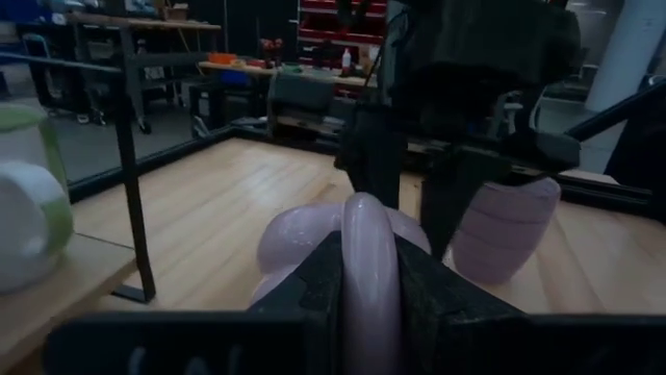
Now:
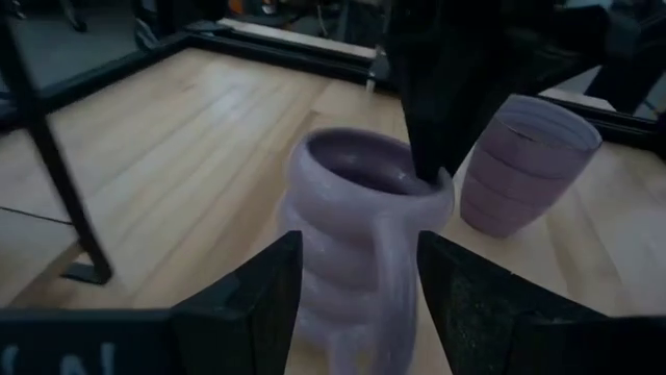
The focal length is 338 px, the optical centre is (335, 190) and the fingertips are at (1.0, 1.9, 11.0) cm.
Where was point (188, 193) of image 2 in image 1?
[220, 242]
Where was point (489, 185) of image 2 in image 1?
[480, 237]
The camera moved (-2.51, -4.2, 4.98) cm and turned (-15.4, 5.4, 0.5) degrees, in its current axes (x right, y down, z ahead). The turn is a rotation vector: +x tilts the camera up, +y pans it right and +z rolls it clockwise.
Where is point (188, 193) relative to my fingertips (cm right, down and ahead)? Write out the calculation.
In image 1: (220, 242)
Lens distortion: small
Corrected for the turn = (220, 242) rotated by (15.4, -5.4, -0.5) degrees = (184, 152)
Parallax in y = 152 - 193 = -41 px
Pixels from centre = 152 - 190 = -38 px
Depth = (focal length * move down - pixels from centre * move ahead) / parallax = (338 * (-4.2) - (-38) * 4.98) / (-41) = (-1419.6 - (-189.24)) / (-41) = -1230.36 / (-41) = 30.0 cm
Right of the camera = (x - centre x) * depth / focal length = (188 - 335) * 30.0 / 338 = -13.0 cm
Down from the camera = (y - centre y) * depth / focal length = (193 - 190) * 30.0 / 338 = 0.3 cm
Offset = (right, down, depth) - fingertips = (-13.0, 0.3, 30.0) - (1.0, 1.9, 11.0) = (-14.0, -1.6, 19.0) cm
Between the fingers? no
